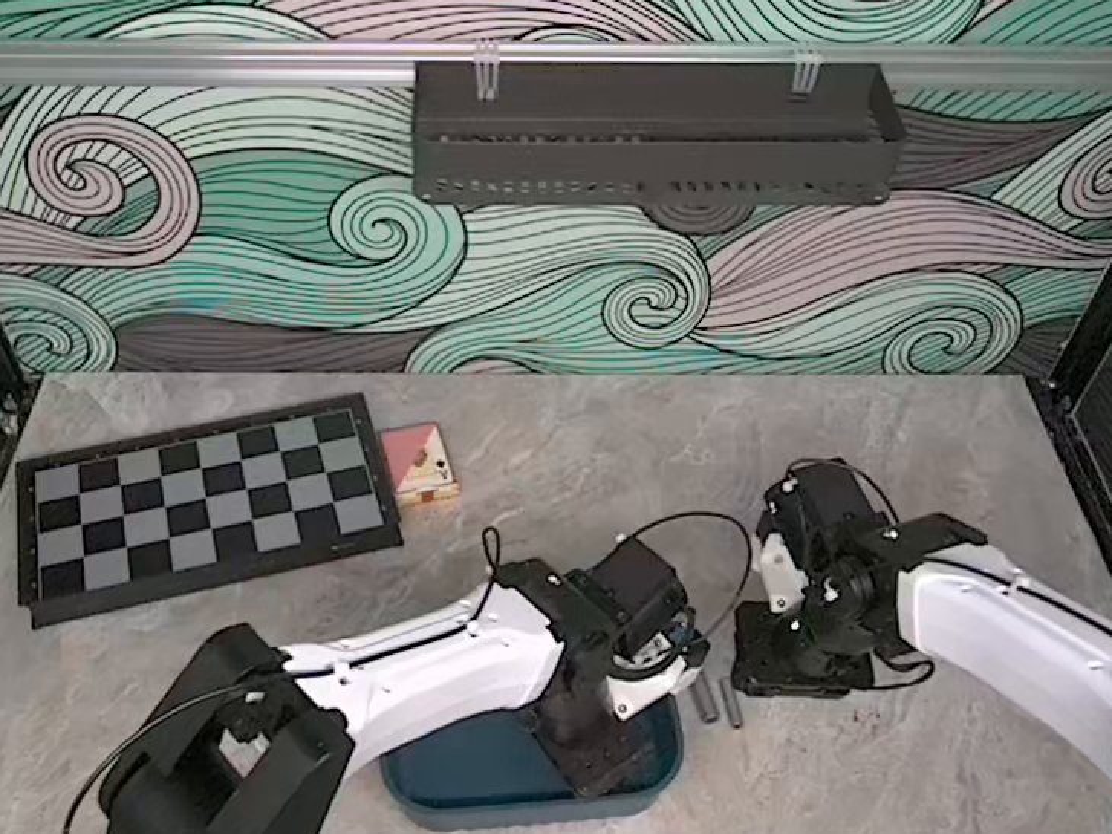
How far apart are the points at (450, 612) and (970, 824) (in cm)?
54.8
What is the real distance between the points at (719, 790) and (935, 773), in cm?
18.5
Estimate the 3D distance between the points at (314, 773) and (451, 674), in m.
0.12
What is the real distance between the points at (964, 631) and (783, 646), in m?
0.21
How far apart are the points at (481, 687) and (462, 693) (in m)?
0.02
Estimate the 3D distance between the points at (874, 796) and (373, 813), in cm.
41.8
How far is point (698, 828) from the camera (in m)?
0.91
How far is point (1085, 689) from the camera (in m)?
0.54
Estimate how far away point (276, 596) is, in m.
1.06
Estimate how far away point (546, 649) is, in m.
0.64
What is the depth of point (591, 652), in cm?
67.4
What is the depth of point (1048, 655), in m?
0.56
